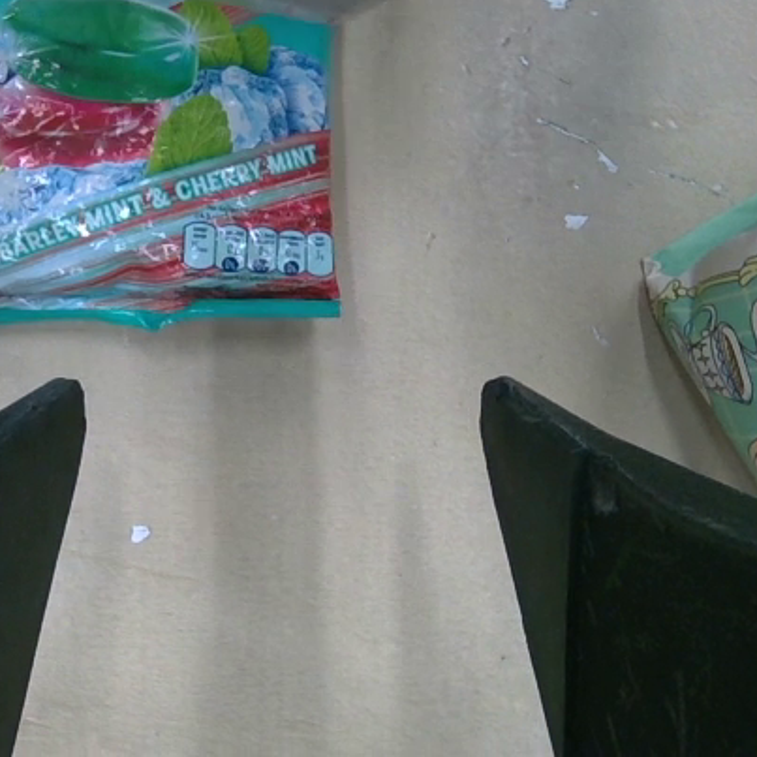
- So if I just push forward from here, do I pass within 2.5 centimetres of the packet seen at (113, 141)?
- no
